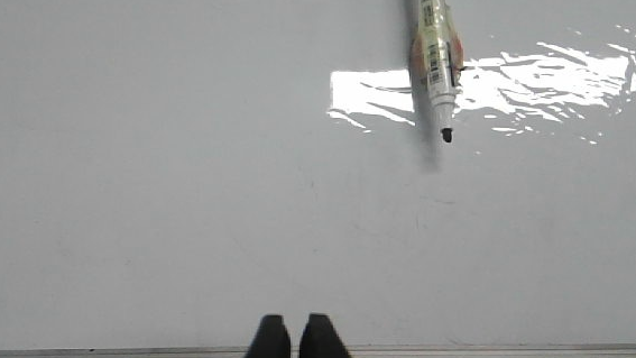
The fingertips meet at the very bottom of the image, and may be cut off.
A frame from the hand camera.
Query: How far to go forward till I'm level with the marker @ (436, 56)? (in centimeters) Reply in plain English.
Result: Along the gripper's pointing direction, the marker @ (436, 56) lies ahead of the fingertips by 22 cm.
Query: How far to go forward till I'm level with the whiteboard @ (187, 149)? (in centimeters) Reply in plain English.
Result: Along the gripper's pointing direction, the whiteboard @ (187, 149) lies ahead of the fingertips by 22 cm.
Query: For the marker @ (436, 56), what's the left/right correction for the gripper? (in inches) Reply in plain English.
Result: Measured left/right from the fingertips, the marker @ (436, 56) sits 3 in right.
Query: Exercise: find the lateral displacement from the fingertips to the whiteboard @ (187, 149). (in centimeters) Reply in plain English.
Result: To line the gripper up with the whiteboard @ (187, 149), it needs to move 6 cm left.
